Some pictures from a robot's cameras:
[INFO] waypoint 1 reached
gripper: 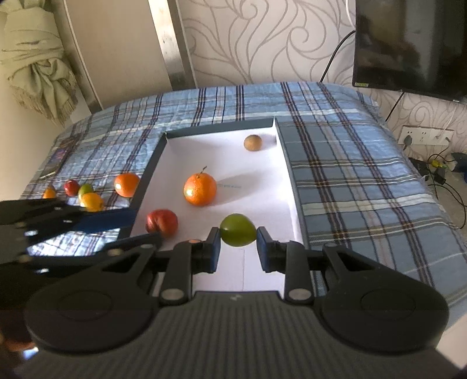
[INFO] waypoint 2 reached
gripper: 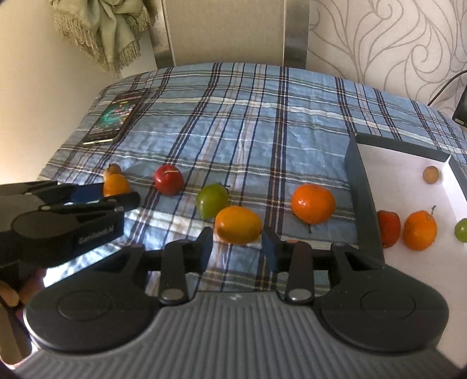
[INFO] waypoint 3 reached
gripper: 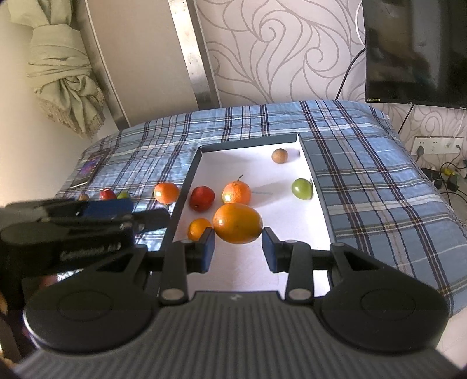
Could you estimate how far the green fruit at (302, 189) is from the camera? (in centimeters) 26.9 cm
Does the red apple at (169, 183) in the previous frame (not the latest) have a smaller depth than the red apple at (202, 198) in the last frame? yes
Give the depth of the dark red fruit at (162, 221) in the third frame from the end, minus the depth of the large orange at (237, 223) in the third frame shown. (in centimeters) 6.1 cm
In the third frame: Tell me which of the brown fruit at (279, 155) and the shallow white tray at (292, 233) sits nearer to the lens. the shallow white tray
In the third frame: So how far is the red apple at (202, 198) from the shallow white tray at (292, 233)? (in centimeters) 12.4 cm
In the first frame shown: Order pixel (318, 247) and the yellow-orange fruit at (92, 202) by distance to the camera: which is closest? pixel (318, 247)
